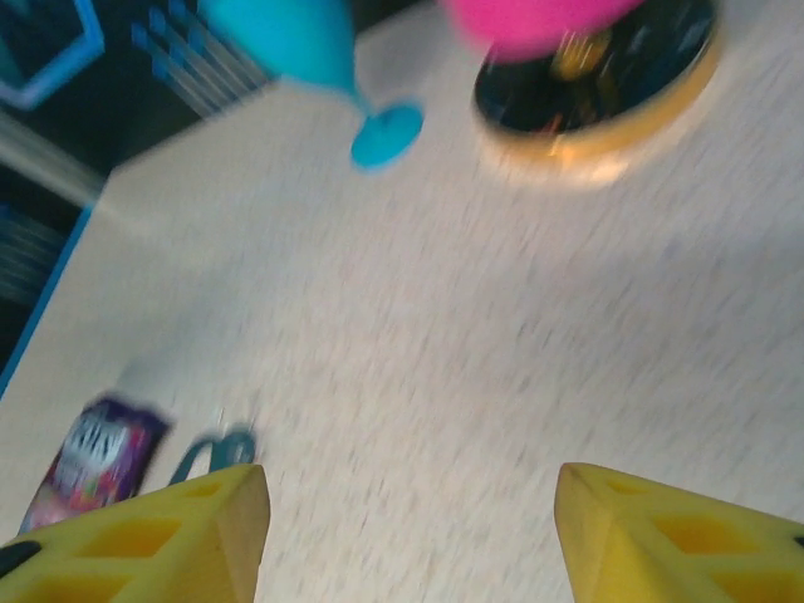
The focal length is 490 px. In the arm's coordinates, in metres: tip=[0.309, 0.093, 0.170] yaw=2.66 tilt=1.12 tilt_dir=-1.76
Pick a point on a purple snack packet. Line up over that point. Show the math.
Purple snack packet: at (98, 465)
Spot straight below the gripper: (605, 562)
Gap right in the image ≈ -0.366 m
Gap up in the image ≈ 0.087 m
Image right, in the arm's axes = (cos(yaw), sin(yaw)) = (cos(2.66), sin(2.66)) = (-0.886, 0.463)
Image up, in the arm's axes = (-sin(yaw), cos(yaw)) = (-0.463, -0.886)
Move = gap right * image right + gap up * image up = -0.366 * (-0.886, 0.463) + 0.087 * (-0.463, -0.886) = (0.284, -0.247) m
New position = tip + move = (0.309, 0.093) + (0.284, -0.247) = (0.593, -0.154) m
Distance to move = sqrt(0.284^2 + (-0.247)^2) = 0.376 m
Lined up before the move (within 0.02 m)? 0.376 >= 0.02, so no
